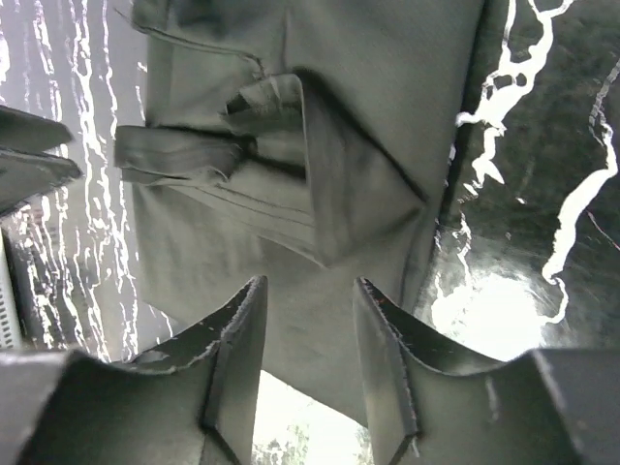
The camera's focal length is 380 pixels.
depth of the point at [234, 370] (millimetres) = 86
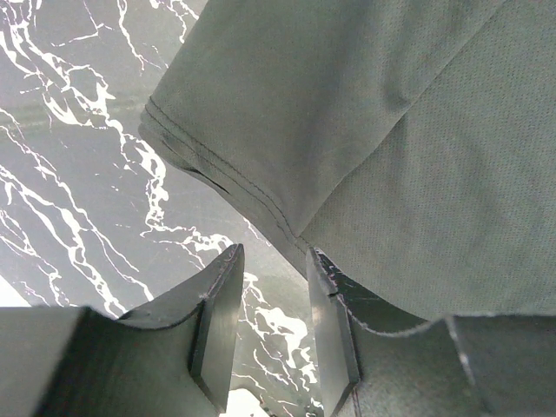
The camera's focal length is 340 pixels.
depth of the point at [354, 47] (millimetres) = 163
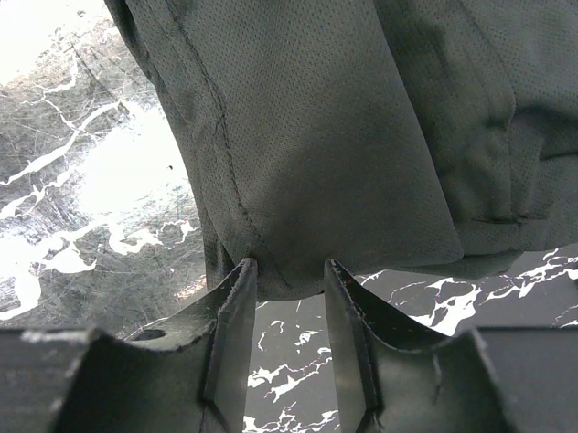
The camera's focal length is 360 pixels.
depth of the point at [144, 208] (millimetres) = 164
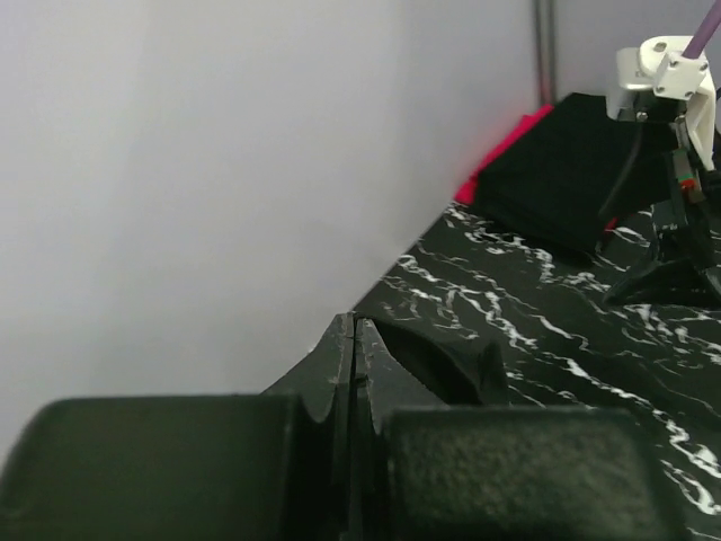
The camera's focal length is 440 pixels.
depth of the point at [430, 396] (millimetres) = 85
